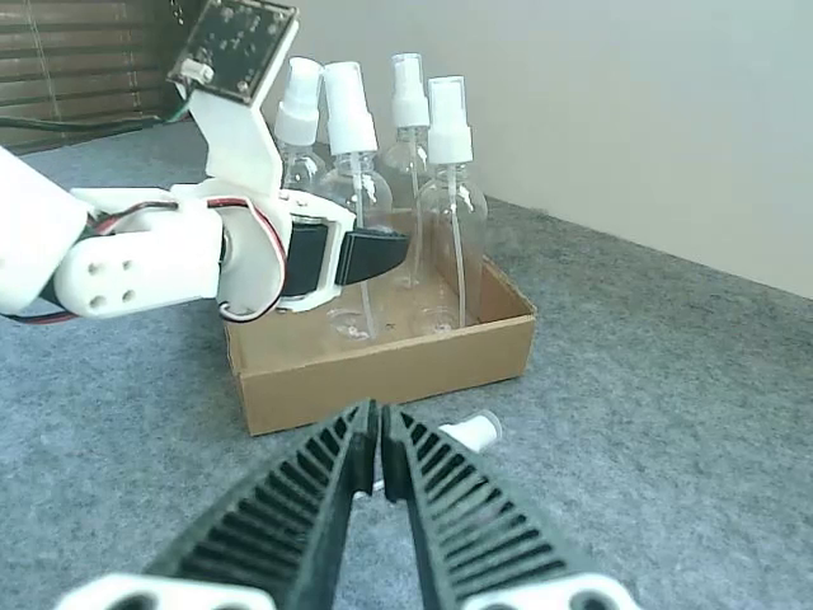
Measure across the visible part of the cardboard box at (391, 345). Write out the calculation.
Real size ≈ 15.3 cm
Endpoints: (238, 383), (535, 310)
Size in the image = √((535 − 238)² + (383 − 310)²) = 306 px
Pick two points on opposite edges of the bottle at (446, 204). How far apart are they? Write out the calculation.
Real size ≈ 3.6 cm
Endpoints: (418, 204), (485, 206)
Size in the image = √((485 − 418)² + (206 − 204)²) = 67 px
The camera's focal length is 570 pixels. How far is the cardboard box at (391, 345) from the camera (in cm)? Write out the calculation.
Depth = focal length × real size / size in the image = 570 × 15.3 / 306 = 28.5 cm
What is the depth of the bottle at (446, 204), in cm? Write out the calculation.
Depth = focal length × real size / size in the image = 570 × 3.6 / 67 = 30.6 cm
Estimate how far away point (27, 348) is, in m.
0.324
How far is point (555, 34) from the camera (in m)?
0.441
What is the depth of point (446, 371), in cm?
29.5
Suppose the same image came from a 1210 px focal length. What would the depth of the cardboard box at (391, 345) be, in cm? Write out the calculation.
Depth = focal length × real size / size in the image = 1210 × 15.3 / 306 = 60.5 cm
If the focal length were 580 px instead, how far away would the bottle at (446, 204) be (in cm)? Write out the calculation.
Depth = focal length × real size / size in the image = 580 × 3.6 / 67 = 31.2 cm
